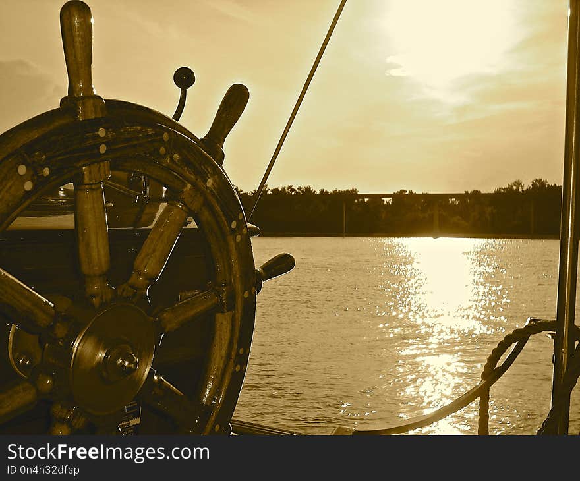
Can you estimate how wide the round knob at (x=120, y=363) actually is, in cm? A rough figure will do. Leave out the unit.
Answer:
7
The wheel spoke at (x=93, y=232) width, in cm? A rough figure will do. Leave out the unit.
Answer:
5
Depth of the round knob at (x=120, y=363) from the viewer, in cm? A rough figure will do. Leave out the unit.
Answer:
187
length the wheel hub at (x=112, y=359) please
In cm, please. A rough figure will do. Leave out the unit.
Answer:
20
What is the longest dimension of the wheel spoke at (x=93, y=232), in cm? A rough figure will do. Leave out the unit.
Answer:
24
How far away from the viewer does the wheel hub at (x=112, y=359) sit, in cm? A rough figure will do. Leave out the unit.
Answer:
185
